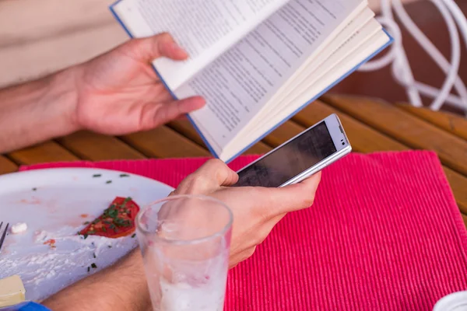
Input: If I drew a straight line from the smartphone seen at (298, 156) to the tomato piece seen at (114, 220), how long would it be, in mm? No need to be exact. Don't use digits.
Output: One hundred sixty-four millimetres
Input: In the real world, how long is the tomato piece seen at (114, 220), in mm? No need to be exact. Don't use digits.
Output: Fifty-three millimetres
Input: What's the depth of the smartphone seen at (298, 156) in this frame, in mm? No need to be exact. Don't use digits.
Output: Seven hundred fifty millimetres
